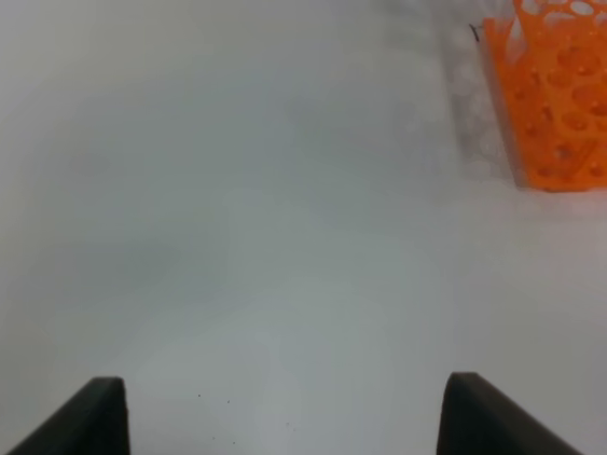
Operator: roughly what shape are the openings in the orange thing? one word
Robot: Round
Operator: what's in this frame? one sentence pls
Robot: A mostly bare pale grey surface seen from a wrist camera, with an orange object full of holes at the top right and two dark gripper tips at the bottom edge.
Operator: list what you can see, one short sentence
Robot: An orange object with holes, a pale grey surface, and two dark gripper tips.
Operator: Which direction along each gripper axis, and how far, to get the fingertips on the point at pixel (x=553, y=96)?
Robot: Right: 16.0 cm; up: 1.6 cm; forward: 27.9 cm.
